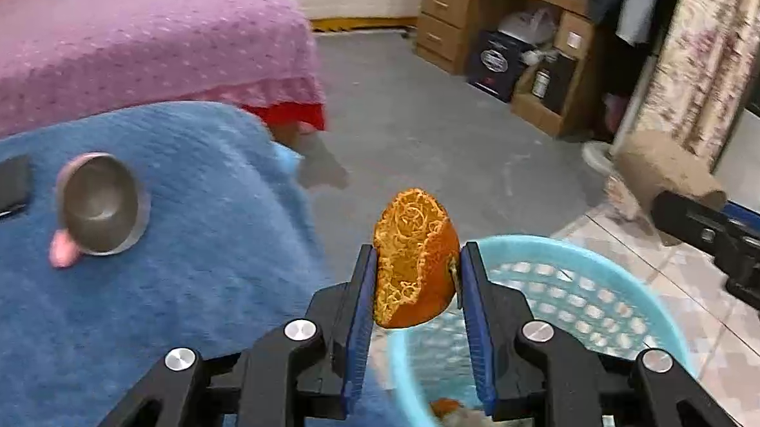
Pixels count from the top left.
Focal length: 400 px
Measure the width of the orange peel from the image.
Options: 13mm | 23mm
23mm
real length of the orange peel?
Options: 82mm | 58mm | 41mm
41mm
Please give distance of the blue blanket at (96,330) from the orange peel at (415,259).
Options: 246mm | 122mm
246mm
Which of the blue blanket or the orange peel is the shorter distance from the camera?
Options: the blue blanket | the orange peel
the orange peel
